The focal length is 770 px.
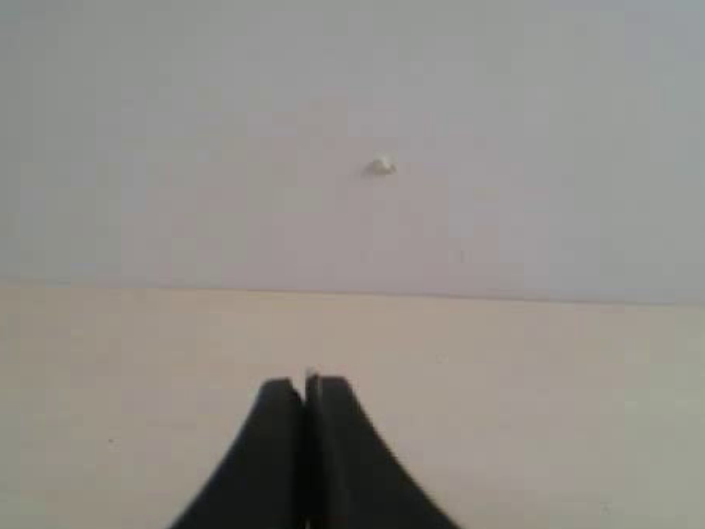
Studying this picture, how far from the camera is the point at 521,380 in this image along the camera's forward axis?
61.4cm

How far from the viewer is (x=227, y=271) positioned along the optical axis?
27.65 inches

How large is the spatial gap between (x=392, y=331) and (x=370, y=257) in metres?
0.08

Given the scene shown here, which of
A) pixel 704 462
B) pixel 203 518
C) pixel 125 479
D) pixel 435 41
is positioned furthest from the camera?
pixel 435 41

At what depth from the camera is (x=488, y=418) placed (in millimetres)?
558

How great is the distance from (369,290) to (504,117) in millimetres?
197

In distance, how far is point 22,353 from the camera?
0.57m

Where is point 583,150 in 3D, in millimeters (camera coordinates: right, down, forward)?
(199, -99, 687)

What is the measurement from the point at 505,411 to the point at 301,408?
48.6 centimetres

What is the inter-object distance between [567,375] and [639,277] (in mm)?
176

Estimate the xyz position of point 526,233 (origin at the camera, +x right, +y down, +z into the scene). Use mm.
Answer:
(157, -28, 718)

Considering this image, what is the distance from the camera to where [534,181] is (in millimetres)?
696

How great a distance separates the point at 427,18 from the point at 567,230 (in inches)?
9.29

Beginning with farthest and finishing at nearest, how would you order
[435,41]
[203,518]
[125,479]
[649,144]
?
[649,144] > [435,41] > [125,479] > [203,518]

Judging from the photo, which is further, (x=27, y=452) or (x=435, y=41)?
(x=435, y=41)

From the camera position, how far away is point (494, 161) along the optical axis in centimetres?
68.3

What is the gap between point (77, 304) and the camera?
65.6 cm

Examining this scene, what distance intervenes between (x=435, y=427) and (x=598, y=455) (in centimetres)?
10.6

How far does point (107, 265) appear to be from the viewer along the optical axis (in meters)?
0.69

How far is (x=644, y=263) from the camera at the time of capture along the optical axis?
744mm

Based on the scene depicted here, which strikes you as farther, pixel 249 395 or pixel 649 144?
pixel 649 144

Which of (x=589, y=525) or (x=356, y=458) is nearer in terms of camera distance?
(x=356, y=458)

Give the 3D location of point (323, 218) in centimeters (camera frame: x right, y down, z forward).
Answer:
(-2.6, -4.1, 68.9)
